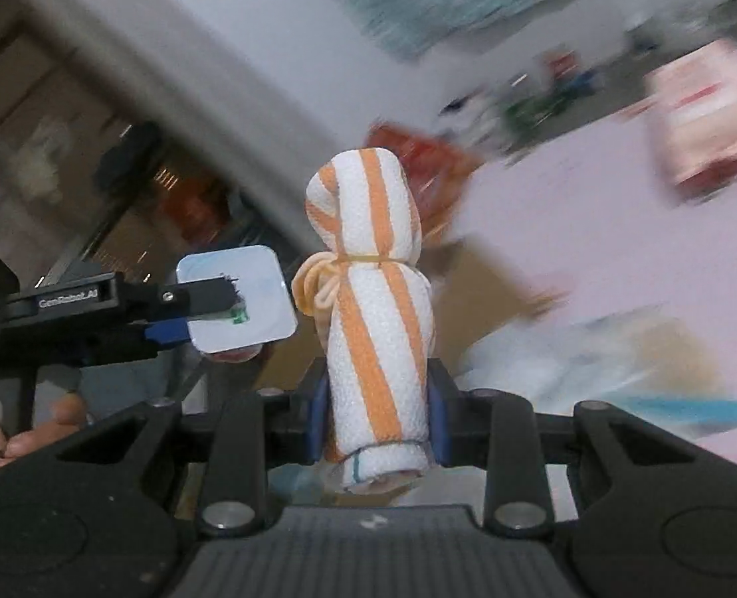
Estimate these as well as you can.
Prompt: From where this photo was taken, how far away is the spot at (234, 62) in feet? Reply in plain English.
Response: Somewhere near 5 feet.

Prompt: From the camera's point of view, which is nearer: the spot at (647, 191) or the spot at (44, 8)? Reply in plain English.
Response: The spot at (647, 191) is closer.

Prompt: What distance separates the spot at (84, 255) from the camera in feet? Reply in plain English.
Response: Close to 8 feet.

